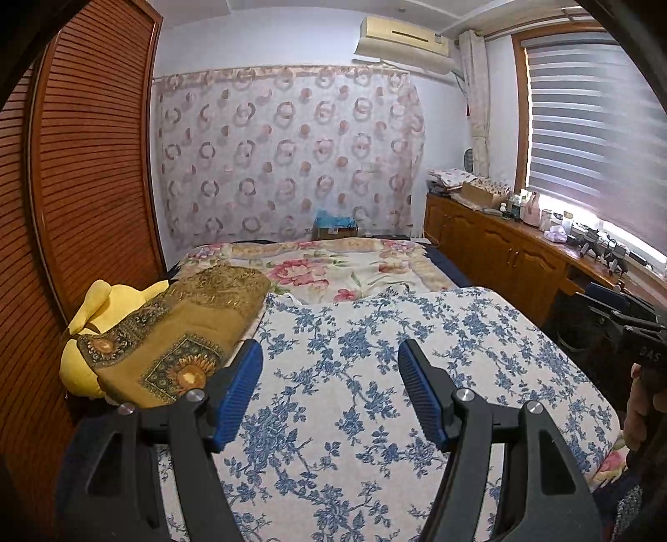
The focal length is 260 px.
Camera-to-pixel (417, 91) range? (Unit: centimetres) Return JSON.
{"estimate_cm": 174}
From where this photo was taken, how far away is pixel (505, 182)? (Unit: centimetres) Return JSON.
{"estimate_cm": 166}
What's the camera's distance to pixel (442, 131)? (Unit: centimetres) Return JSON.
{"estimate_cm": 195}
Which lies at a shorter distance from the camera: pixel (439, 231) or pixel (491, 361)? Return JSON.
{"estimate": "pixel (491, 361)"}
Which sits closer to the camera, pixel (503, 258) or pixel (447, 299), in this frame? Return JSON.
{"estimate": "pixel (447, 299)"}
